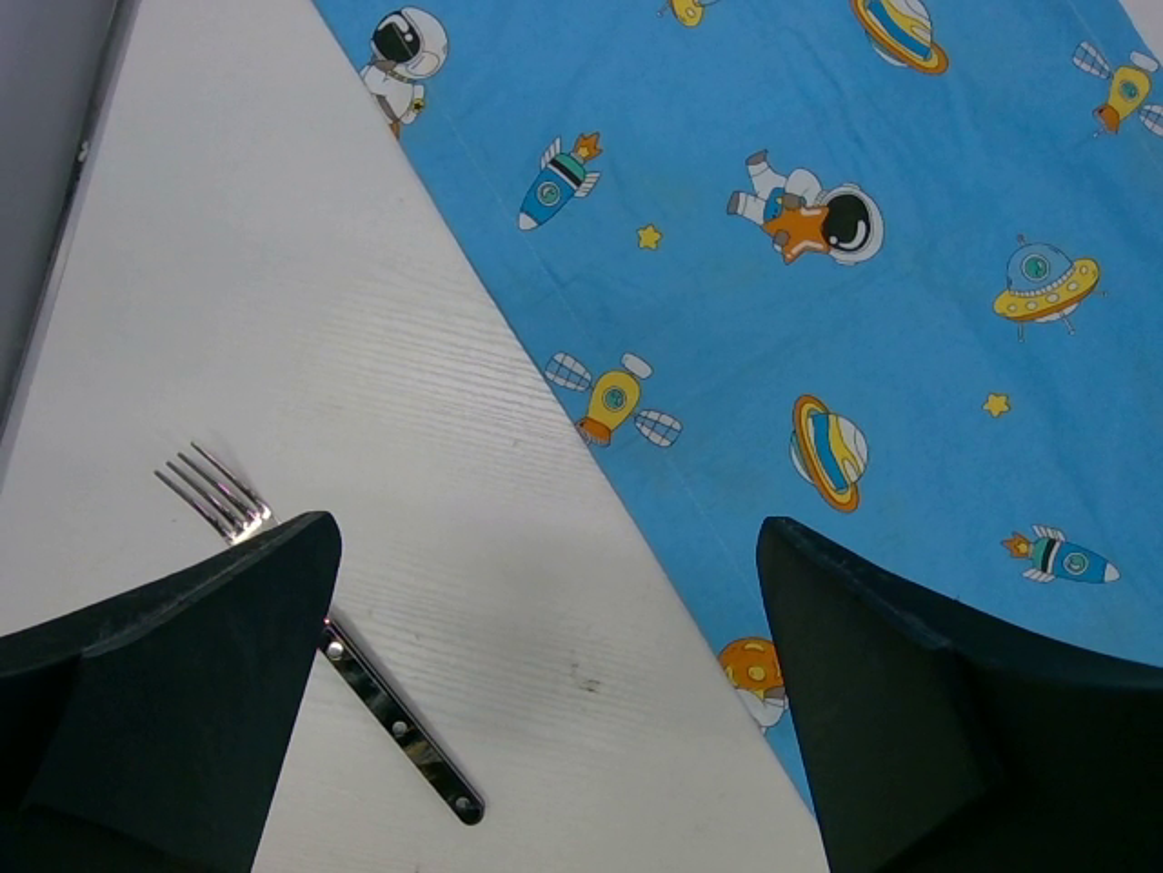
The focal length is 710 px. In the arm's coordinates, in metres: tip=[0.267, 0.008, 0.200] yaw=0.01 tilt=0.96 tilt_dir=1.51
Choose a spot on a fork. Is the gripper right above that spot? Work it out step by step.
Fork: pixel (393, 719)
Where the gripper would land: (526, 512)
Error right in the picture ≈ -0.060 m
Error up in the picture ≈ -0.093 m
Picture right, in the arm's axes = (cos(yaw), sin(yaw)) = (cos(0.01), sin(0.01)) = (1.000, 0.010)
Picture up, in the arm's axes = (-sin(yaw), cos(yaw)) = (-0.010, 1.000)
Move = error right × picture right + error up × picture up = -0.060 × (1.000, 0.010) + (-0.093) × (-0.010, 1.000) = (-0.059, -0.094) m
Target = tip + move = (0.267, 0.008) + (-0.059, -0.094) = (0.208, -0.086) m
Length of the move = √((-0.059)² + (-0.094)²) = 0.111 m
Lined up (within 0.02 m)? 0.111 ≥ 0.02, so no
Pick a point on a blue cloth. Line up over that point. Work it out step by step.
Blue cloth: pixel (873, 271)
Where the gripper would land: (526, 512)
Error right in the picture ≈ 0.168 m
Error up in the picture ≈ 0.117 m
Picture right, in the arm's axes = (cos(yaw), sin(yaw)) = (cos(0.01), sin(0.01)) = (1.000, 0.010)
Picture up, in the arm's axes = (-sin(yaw), cos(yaw)) = (-0.010, 1.000)
Move = error right × picture right + error up × picture up = 0.168 × (1.000, 0.010) + 0.117 × (-0.010, 1.000) = (0.167, 0.119) m
Target = tip + move = (0.267, 0.008) + (0.167, 0.119) = (0.434, 0.127) m
Length of the move = √(0.167² + 0.119²) = 0.205 m
Lined up already (within 0.02 m)? 0.205 ≥ 0.02, so no
